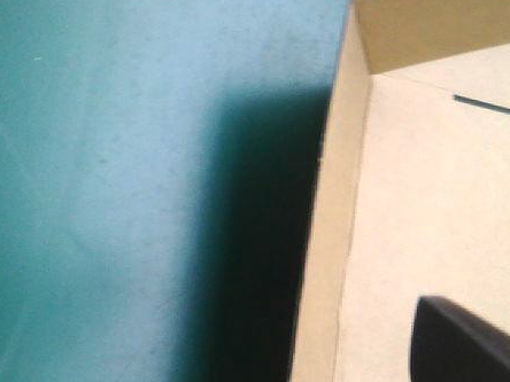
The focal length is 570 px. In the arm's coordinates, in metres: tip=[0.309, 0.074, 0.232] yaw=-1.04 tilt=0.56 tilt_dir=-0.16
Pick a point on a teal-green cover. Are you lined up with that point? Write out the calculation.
Teal-green cover: pixel (59, 181)
Where the gripper would land: (70, 288)
Offset right in the image ≈ -0.004 m
Offset up in the image ≈ 0.051 m
Image right, in the arm's axes = (cos(yaw), sin(yaw)) = (cos(-1.04), sin(-1.04)) = (0.506, -0.862)
Image up, in the arm's axes = (-sin(yaw), cos(yaw)) = (0.862, 0.506)
Move = offset right × image right + offset up × image up = -0.004 × (0.506, -0.862) + 0.051 × (0.862, 0.506) = (0.042, 0.029) m
Target = tip + move = (0.309, 0.074) + (0.042, 0.029) = (0.351, 0.103) m
Distance to move = √(0.042² + 0.029²) = 0.051 m
Lined up (within 0.02 m)? 0.051 ≥ 0.02, so no
